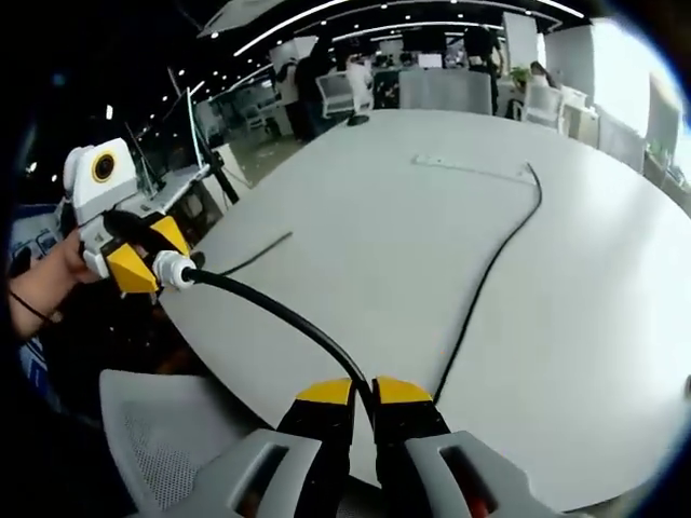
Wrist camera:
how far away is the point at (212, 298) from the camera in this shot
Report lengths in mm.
360
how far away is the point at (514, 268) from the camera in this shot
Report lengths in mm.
267
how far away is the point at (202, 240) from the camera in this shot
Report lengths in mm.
509
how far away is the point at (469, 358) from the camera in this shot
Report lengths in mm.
214
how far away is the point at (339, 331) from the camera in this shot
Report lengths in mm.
272
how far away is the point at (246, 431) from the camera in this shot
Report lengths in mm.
216
